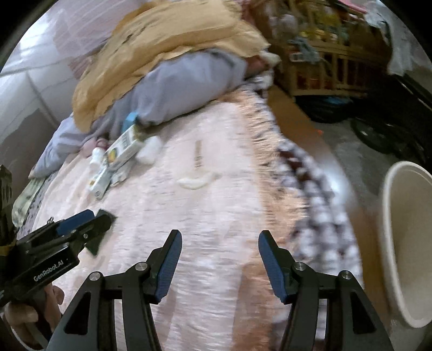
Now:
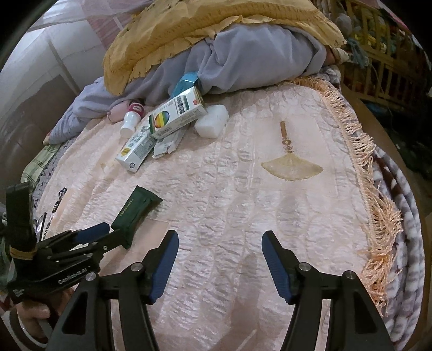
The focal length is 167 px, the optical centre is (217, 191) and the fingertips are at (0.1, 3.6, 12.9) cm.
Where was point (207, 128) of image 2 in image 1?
[142, 158]
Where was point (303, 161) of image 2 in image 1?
[207, 172]
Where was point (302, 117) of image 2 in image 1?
[215, 133]
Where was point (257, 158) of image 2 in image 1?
[176, 175]
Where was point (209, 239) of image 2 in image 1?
[140, 241]
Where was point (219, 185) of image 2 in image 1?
[150, 201]
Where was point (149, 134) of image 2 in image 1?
[107, 167]
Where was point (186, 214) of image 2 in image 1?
[129, 225]
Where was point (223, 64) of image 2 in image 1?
[153, 100]
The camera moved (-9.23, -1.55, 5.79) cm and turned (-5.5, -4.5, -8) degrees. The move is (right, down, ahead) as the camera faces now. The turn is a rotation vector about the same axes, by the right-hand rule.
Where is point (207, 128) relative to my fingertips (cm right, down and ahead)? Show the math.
Same point in image 1: (142, 158)
Lens distortion: too large to triangulate
Estimated depth ≈ 24.6 cm
Right of the camera ≈ -1.5 cm
Down from the camera ≈ -9.7 cm
From the fingertips = (right, down, depth) − fingertips = (-1.5, -9.7, 24.6) − (0.1, 3.6, 12.9) = (-1.6, -13.3, 11.7) cm
Would the fingertips close on that exact spot? no
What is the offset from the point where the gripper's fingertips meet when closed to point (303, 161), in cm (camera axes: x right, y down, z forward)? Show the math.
Same point in image 1: (207, 172)
Lens distortion: too large to triangulate
Estimated depth ≈ 17.7 cm
Right of the camera ≈ 10.2 cm
Down from the camera ≈ -3.5 cm
From the fingertips = (right, down, depth) − fingertips = (10.2, -3.5, 17.7) − (0.1, 3.6, 12.9) = (10.1, -7.1, 4.8) cm
Would the fingertips close on that exact spot? no
